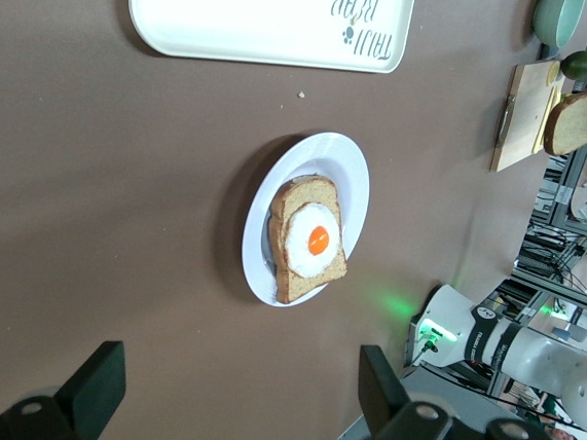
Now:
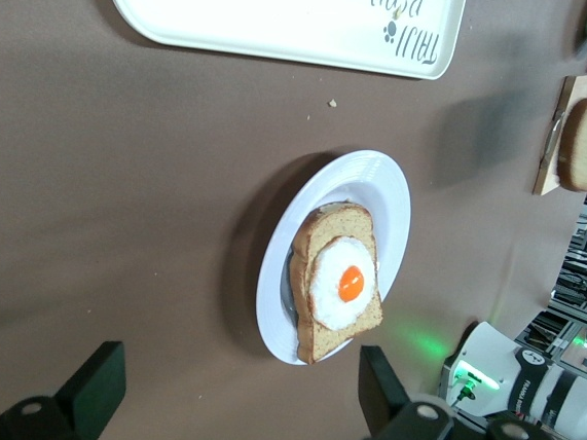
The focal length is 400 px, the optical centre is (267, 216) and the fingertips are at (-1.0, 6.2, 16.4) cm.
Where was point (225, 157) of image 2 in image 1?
[215, 139]
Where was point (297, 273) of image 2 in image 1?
[275, 232]
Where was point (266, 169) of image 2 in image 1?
[248, 148]
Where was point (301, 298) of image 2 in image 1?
[278, 252]
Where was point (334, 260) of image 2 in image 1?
[304, 221]
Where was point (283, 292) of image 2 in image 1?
[264, 246]
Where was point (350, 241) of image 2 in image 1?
[317, 206]
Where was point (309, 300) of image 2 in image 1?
[285, 253]
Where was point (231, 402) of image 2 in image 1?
[223, 336]
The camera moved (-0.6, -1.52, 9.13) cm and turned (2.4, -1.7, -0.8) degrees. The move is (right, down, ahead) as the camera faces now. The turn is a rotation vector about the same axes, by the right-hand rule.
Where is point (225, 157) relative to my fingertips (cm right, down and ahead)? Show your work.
In image 1: (215, 139)
Lens distortion: small
Corrected for the turn = (215, 139) rotated by (-2.4, 1.7, 0.8) degrees = (228, 156)
Parallax in x = 228 − 225 = 3 px, too small to triangulate
Depth ≈ 30.0 cm
Right of the camera = (x − centre x) × depth ÷ focal length = (225 − 267) × 30.0 ÷ 400 = -3.1 cm
Down from the camera = (y − centre y) × depth ÷ focal length = (157 − 216) × 30.0 ÷ 400 = -4.4 cm
Offset = (right, down, depth) − fingertips = (-3.1, -4.4, 30.0) − (-1.0, 6.2, 16.4) = (-2.1, -10.6, 13.6) cm
If I closed now, would that point be between the fingertips? no
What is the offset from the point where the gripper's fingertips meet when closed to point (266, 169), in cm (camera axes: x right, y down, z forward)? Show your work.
In image 1: (248, 148)
Lens distortion: small
Corrected for the turn = (248, 148) rotated by (-2.4, 1.7, 0.8) degrees = (261, 165)
Parallax in x = 261 − 266 = -5 px, too small to triangulate
Depth ≈ 33.0 cm
Right of the camera = (x − centre x) × depth ÷ focal length = (266 − 267) × 33.0 ÷ 400 = -0.1 cm
Down from the camera = (y − centre y) × depth ÷ focal length = (169 − 216) × 33.0 ÷ 400 = -3.9 cm
Offset = (right, down, depth) − fingertips = (-0.1, -3.9, 33.0) − (-1.0, 6.2, 16.4) = (0.9, -10.1, 16.6) cm
If I closed now, would that point be between the fingertips? no
